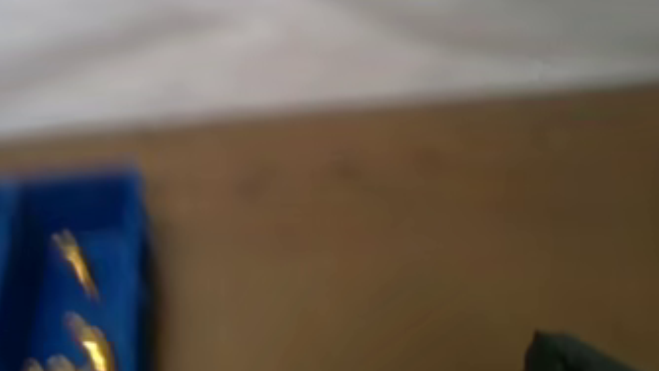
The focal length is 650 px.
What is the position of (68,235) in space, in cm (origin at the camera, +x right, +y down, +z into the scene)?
(-21.2, 4.2, 50.4)

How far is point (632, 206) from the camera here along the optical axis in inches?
22.94

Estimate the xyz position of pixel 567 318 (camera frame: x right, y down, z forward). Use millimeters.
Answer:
(169, 95, 508)

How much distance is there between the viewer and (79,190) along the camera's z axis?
0.467 m

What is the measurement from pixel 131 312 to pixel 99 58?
9.41 inches

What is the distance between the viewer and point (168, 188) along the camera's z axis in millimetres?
559

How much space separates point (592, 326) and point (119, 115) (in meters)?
0.423

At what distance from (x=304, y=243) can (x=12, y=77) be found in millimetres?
288

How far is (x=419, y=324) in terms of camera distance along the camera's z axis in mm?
495

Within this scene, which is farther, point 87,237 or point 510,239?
point 510,239

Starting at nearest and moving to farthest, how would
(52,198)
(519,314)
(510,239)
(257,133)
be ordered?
(52,198), (519,314), (510,239), (257,133)

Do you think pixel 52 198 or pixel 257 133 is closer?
pixel 52 198

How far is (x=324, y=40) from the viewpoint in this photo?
55.8 cm

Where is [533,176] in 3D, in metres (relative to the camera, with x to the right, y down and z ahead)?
(0.174, -0.009, 0.596)

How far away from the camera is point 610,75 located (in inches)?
26.48

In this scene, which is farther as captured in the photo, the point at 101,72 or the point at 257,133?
the point at 257,133

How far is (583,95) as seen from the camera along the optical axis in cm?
67.0

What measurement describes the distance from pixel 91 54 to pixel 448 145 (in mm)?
330

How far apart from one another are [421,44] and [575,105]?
6.91 inches

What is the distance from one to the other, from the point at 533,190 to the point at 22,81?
0.451 metres

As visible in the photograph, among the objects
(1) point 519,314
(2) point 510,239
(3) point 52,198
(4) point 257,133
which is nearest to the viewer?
(3) point 52,198

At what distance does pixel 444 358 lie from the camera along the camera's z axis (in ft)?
1.574

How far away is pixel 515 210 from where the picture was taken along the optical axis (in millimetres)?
570
